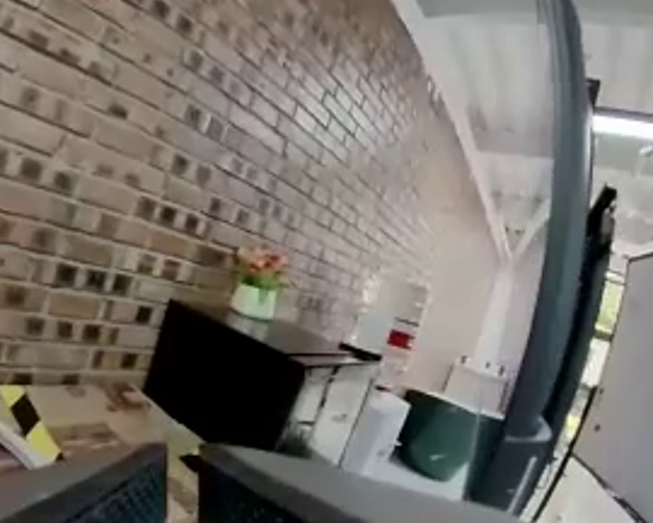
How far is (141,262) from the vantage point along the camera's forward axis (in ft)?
2.357

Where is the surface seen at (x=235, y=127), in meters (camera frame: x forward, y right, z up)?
(0.875, -0.210, 0.339)

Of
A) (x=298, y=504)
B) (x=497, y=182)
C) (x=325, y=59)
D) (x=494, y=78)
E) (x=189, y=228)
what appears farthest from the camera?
(x=497, y=182)

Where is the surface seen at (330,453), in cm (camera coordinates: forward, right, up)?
(82.2, 3.0, -44.0)

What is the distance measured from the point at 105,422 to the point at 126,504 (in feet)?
2.036

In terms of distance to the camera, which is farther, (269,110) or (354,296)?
(354,296)

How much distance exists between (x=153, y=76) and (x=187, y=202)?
291 millimetres

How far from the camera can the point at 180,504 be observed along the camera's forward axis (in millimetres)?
441

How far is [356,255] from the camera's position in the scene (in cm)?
160.3

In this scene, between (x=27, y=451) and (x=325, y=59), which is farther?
(x=325, y=59)

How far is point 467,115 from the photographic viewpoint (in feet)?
10.358

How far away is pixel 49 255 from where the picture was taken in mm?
535

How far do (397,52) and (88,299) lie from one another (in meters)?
1.625

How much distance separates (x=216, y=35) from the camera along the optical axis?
0.760m

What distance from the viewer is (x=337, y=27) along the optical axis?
1175 millimetres

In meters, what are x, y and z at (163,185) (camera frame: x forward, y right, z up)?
(0.726, -0.341, 0.170)

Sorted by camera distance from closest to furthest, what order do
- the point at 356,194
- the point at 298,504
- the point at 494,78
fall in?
1. the point at 298,504
2. the point at 356,194
3. the point at 494,78

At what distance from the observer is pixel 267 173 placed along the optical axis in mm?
1012

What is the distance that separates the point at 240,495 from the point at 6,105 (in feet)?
2.189

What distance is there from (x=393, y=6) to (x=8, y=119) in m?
1.634

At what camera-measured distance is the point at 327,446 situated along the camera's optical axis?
794mm

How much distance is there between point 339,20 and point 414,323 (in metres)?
1.065
